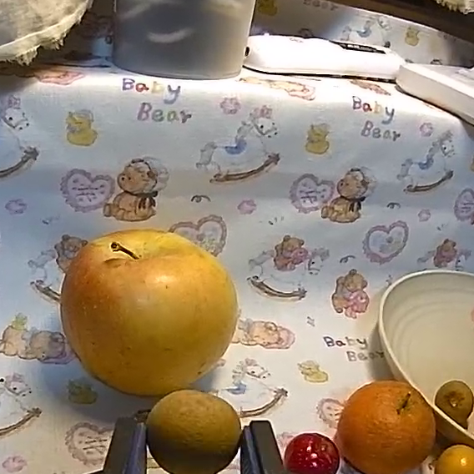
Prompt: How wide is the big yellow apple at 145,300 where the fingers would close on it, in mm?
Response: The big yellow apple at 145,300: about 84 mm.

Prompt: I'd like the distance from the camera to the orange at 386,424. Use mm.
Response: 215 mm from the camera.

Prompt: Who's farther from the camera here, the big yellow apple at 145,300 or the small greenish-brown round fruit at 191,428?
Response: The big yellow apple is further away.

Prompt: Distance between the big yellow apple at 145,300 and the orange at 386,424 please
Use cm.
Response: I get 12.3 cm.

